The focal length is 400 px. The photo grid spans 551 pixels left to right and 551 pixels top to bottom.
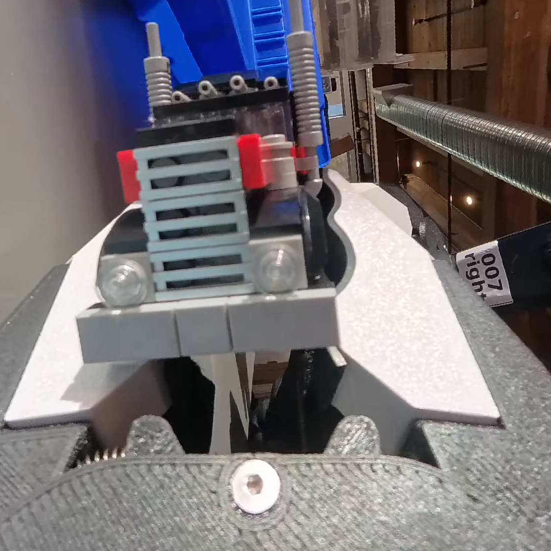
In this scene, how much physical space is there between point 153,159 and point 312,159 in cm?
5.6

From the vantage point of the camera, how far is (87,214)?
0.419 ft

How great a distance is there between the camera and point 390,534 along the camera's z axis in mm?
52

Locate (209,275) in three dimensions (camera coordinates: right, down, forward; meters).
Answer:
(-0.011, -0.001, 0.064)

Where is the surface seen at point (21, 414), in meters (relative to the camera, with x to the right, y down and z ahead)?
(-0.040, 0.021, 0.064)

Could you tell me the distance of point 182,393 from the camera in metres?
0.089

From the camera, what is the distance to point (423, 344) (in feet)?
0.253

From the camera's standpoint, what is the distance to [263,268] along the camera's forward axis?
2.44 inches

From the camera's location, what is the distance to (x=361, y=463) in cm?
5.8

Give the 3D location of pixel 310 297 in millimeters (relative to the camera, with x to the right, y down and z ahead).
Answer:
(5, 3, 62)

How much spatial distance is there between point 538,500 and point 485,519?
0.011 m

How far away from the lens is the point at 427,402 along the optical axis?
6.9 cm

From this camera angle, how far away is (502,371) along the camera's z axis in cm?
7.4

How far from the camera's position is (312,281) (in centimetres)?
6.6
